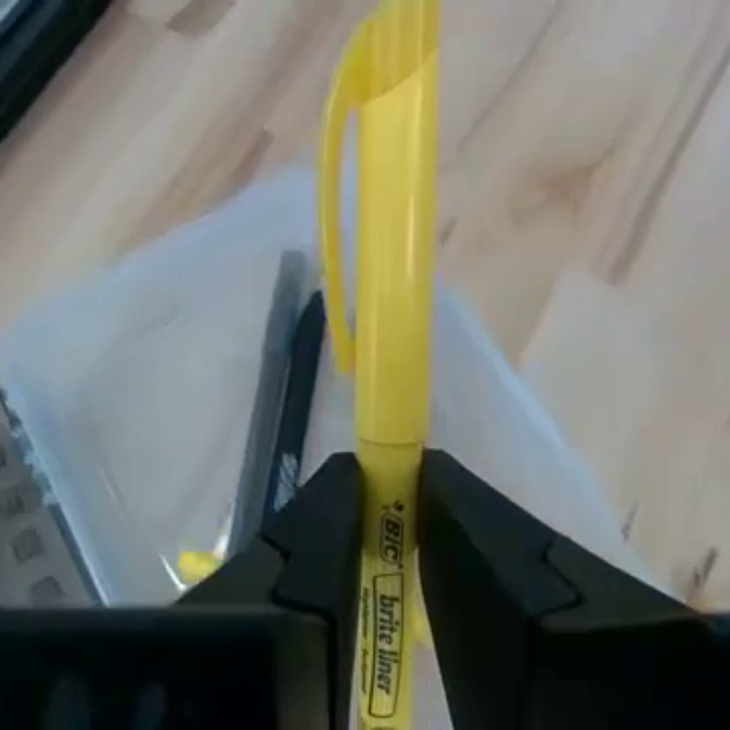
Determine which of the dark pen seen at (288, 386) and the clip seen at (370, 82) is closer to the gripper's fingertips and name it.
clip
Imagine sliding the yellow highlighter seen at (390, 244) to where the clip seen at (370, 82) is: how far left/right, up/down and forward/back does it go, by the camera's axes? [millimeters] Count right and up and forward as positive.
-3, 20, -4
